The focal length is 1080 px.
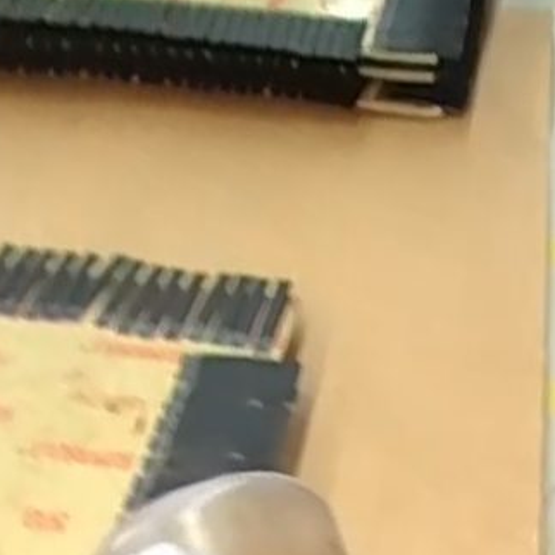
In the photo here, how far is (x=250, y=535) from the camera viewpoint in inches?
9.56

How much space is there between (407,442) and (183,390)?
0.107m

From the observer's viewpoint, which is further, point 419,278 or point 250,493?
point 419,278

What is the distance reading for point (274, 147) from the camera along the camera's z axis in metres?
0.692

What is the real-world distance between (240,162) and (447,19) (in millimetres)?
178

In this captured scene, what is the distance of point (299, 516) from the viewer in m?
0.253

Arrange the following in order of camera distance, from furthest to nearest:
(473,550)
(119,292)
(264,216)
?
1. (264,216)
2. (119,292)
3. (473,550)

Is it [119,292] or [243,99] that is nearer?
[119,292]

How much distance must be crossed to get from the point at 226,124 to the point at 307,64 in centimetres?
6.9

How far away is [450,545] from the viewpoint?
442 millimetres

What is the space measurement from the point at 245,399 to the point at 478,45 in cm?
36.8

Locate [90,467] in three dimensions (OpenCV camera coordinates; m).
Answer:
(-0.081, 0.083, 0.471)

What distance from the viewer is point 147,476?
0.464 metres

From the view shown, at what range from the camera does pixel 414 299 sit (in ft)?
1.867

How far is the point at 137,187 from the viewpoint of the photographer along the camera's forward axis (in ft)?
2.315

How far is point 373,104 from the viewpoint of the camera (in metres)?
0.732

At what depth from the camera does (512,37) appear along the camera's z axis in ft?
2.562

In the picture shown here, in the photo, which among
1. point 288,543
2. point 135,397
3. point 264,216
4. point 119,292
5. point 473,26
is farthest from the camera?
point 473,26

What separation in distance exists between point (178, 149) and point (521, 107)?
0.226 m

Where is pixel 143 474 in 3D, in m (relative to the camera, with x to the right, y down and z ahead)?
(-0.057, 0.085, 0.466)

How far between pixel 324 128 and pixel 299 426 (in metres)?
0.272

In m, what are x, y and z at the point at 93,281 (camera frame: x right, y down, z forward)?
(-0.098, 0.002, 0.585)
